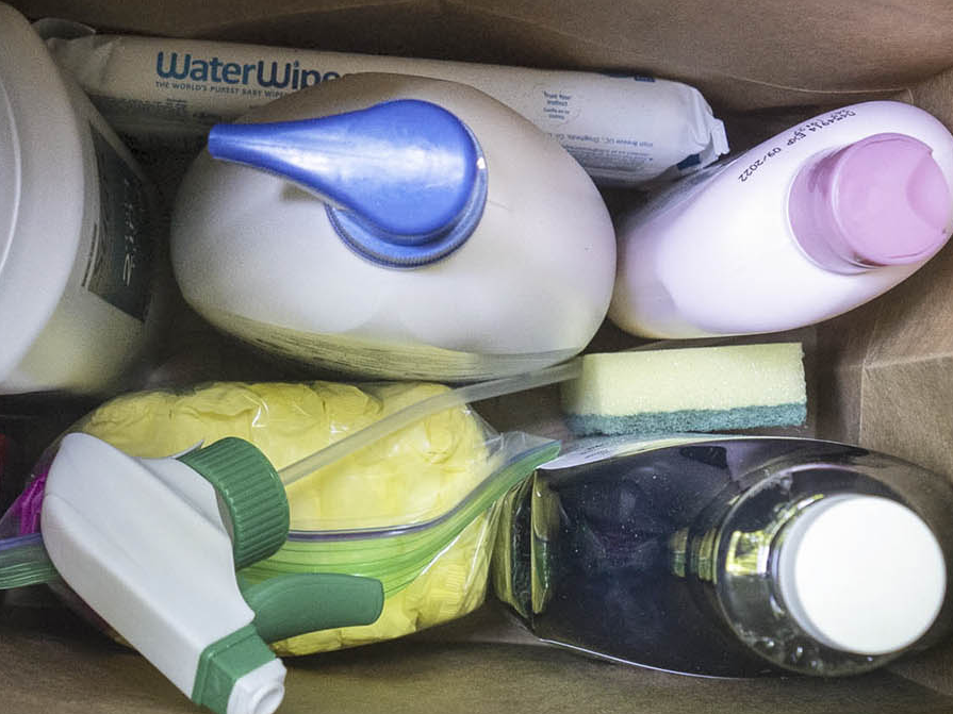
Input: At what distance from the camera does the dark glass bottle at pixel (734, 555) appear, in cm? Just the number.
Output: 30.4
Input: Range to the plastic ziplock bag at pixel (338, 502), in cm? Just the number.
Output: 32.9
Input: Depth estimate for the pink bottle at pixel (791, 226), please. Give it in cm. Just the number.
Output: 31.7
